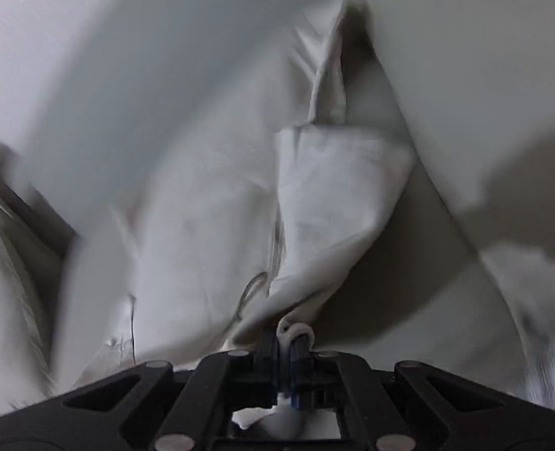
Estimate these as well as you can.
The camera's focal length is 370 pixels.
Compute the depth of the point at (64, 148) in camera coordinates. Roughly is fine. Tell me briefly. 690mm.
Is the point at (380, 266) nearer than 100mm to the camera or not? no
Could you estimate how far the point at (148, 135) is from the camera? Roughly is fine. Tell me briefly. Approximately 654mm.
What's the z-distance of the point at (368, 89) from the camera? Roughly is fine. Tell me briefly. 345mm from the camera.
